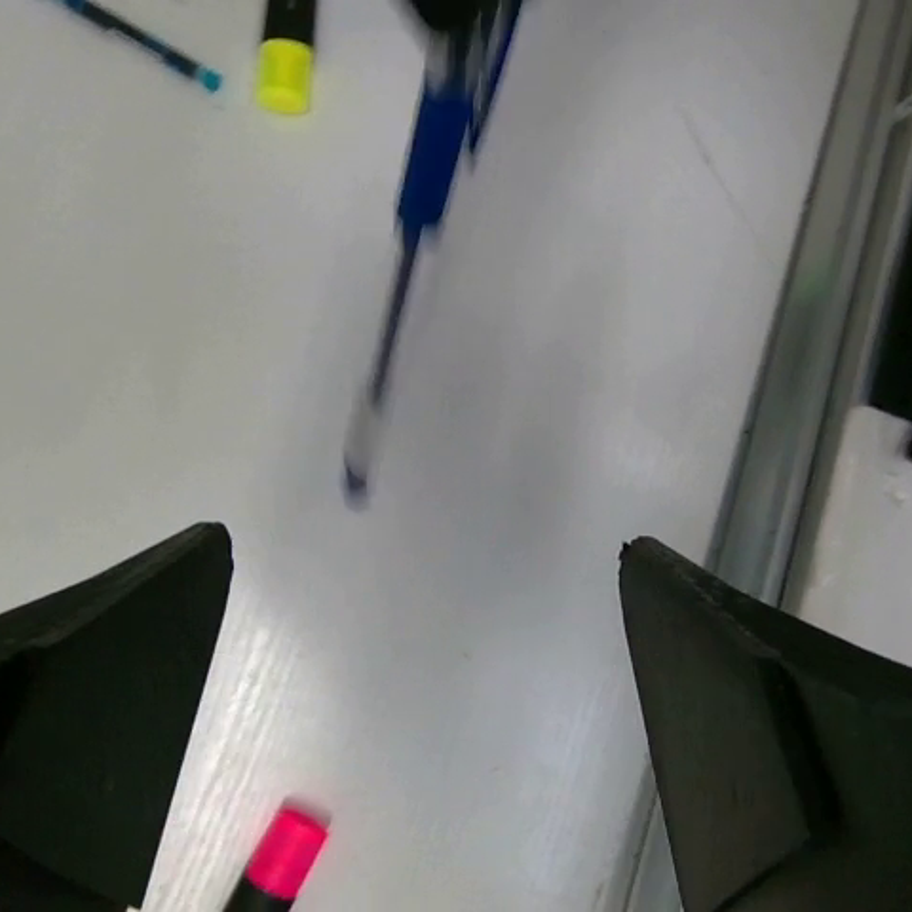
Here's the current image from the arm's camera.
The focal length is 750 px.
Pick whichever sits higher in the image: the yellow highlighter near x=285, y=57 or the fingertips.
The yellow highlighter near x=285, y=57.

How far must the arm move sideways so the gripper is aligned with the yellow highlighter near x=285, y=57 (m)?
0.081 m to the left.

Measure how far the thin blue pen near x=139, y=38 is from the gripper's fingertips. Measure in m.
0.369 m.

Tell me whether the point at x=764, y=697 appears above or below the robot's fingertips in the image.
Below.

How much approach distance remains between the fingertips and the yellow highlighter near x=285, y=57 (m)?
0.321 m.

